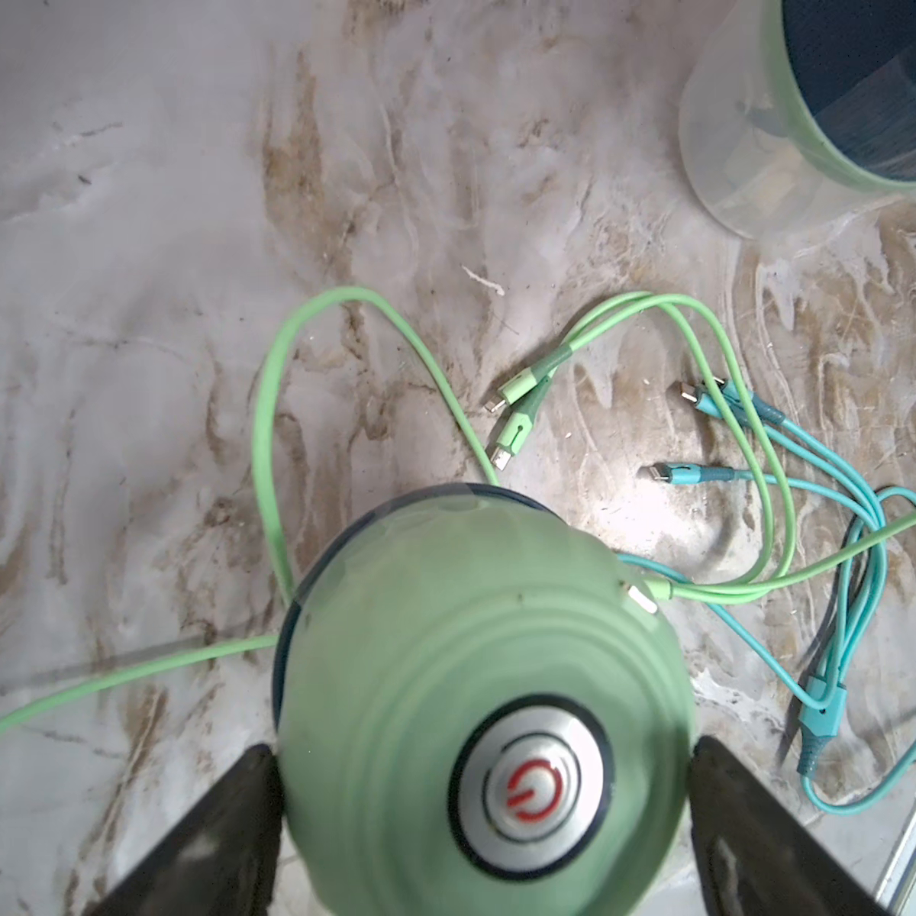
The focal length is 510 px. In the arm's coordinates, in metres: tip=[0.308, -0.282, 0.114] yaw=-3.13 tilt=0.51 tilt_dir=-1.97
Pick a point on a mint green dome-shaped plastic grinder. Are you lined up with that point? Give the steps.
Mint green dome-shaped plastic grinder: at (487, 695)
Where the gripper would land: (486, 766)
Error right in the image: about -0.004 m
Error up in the image: about 0.020 m
Image right, in the arm's axes = (cos(yaw), sin(yaw)) = (cos(-3.13), sin(-3.13)) = (-1.000, -0.012)
Image up, in the arm's axes = (-sin(yaw), cos(yaw)) = (0.012, -1.000)
Move = error right * image right + error up * image up = -0.004 * (-1.000, -0.012) + 0.020 * (0.012, -1.000) = (0.004, -0.020) m
Target = tip + move = (0.308, -0.282) + (0.004, -0.020) = (0.312, -0.302) m
Length of the move = sqrt(0.004^2 + (-0.020)^2) = 0.02040 m
Lined up (within 0.02 m)? 0.02040 >= 0.02, so no
